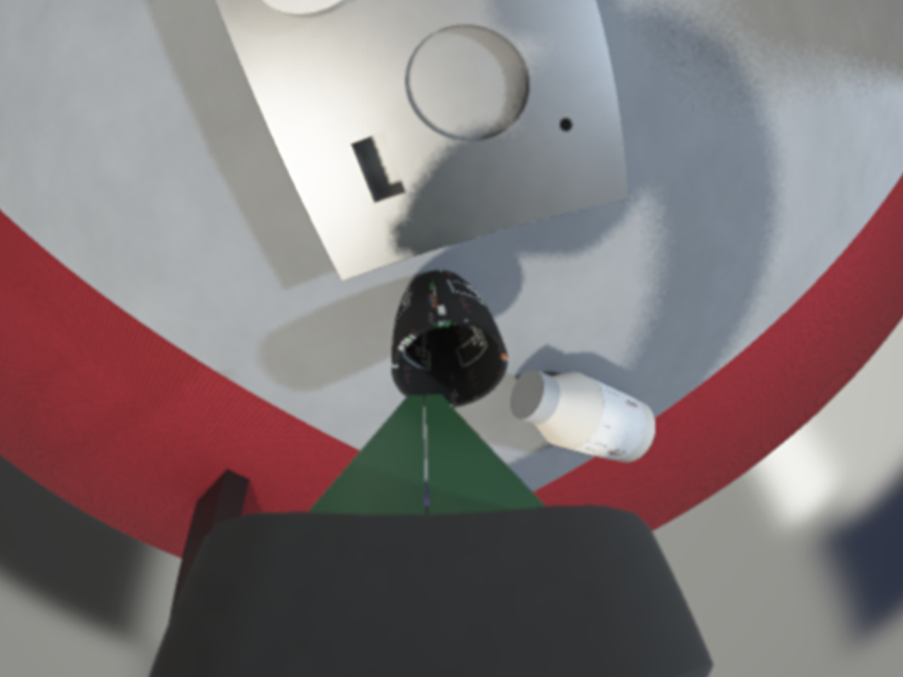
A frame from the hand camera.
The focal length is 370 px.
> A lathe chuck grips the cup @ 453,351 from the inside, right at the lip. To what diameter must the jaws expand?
1.7 inches
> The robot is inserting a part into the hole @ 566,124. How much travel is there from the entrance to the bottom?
0.4 inches
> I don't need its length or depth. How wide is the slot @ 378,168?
0.5 inches
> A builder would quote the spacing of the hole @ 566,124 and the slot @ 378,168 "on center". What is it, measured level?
2.9 inches
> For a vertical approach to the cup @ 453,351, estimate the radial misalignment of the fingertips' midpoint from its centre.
0.6 inches
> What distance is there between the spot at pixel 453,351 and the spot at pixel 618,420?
4.6 inches
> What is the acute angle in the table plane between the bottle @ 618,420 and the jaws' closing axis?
29 degrees
